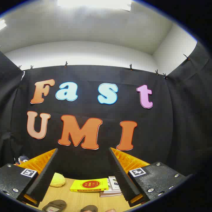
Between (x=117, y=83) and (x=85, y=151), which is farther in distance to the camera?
(x=117, y=83)

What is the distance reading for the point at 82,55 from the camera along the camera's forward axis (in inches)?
67.13

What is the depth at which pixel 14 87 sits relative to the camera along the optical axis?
928mm

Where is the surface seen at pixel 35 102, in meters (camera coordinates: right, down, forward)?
(-0.798, -0.063, 0.895)

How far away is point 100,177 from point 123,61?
7.061 feet

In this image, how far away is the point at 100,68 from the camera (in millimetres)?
1063

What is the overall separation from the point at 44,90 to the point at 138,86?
106.1cm

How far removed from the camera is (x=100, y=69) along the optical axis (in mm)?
1059

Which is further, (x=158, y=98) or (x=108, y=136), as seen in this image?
(x=158, y=98)

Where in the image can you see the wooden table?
(70, 197)

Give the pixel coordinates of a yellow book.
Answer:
(89,184)

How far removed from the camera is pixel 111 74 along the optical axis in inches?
40.24

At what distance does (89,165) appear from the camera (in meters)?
0.68

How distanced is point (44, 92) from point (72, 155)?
85.1 centimetres

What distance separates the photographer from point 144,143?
2.555 feet

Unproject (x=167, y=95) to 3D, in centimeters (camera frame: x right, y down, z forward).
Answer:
(71.9, -14.6, 95.4)

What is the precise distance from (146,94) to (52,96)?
0.99 metres

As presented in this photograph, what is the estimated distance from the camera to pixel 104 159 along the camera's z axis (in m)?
0.71

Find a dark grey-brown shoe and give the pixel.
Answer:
[54, 205]
